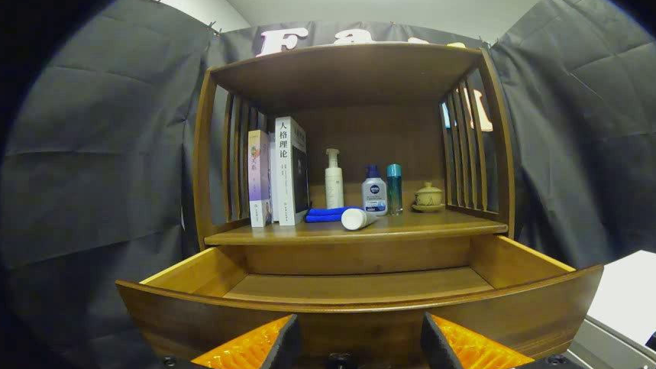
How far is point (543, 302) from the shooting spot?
0.114 meters

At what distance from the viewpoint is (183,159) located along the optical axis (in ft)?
3.081

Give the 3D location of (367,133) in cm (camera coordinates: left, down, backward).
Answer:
(-11.0, -17.3, -71.1)

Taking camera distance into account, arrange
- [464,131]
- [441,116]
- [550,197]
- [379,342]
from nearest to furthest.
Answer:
[379,342], [464,131], [441,116], [550,197]

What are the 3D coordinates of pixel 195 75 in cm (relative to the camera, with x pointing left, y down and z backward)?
(73.5, -70.6, -109.6)

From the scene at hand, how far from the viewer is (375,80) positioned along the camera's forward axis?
0.537m

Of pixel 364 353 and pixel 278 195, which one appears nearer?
pixel 364 353

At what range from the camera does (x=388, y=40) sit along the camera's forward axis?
1.265m

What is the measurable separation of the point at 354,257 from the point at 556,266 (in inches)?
13.67

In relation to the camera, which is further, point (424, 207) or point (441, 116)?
point (441, 116)

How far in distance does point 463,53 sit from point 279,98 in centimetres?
45.8

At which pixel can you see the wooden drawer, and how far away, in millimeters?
(359,318), 134 millimeters

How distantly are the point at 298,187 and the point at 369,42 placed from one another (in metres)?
0.385

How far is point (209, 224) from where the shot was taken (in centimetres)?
42.6

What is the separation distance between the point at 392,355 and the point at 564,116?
4.238 feet

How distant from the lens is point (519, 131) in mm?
985

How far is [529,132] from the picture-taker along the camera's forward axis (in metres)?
0.921

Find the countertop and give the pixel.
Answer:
(359, 230)

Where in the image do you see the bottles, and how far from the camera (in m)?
(366, 188), 0.591 m

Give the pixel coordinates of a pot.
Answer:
(428, 197)

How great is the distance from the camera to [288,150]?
1.731ft
